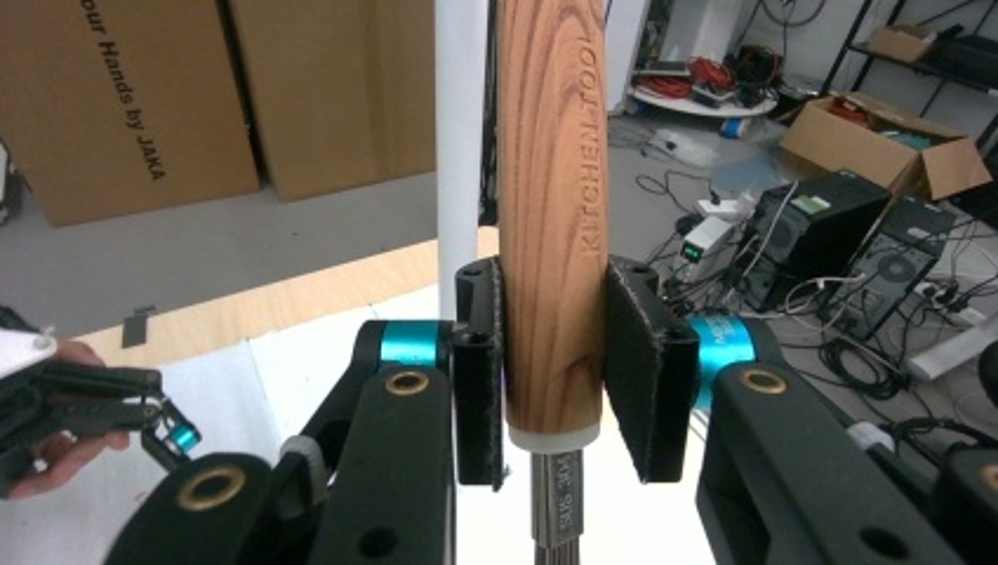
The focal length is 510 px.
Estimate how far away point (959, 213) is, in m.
2.243
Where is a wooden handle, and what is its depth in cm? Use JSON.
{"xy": [551, 107], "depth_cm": 9.4}
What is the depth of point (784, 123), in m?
2.821
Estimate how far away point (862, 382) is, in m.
1.405
